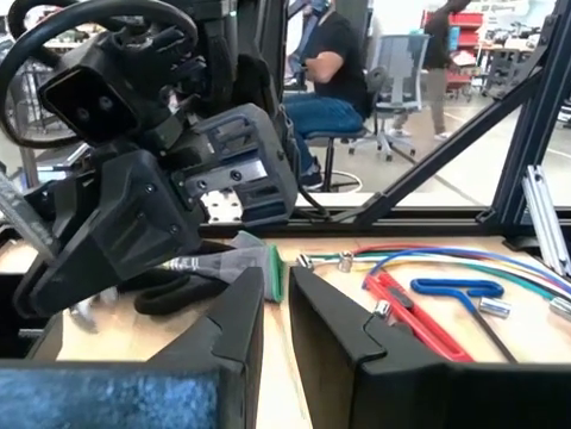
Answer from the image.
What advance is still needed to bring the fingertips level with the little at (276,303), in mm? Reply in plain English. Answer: The gripper's remaining advance to be level with the little at (276,303) is 266 mm.
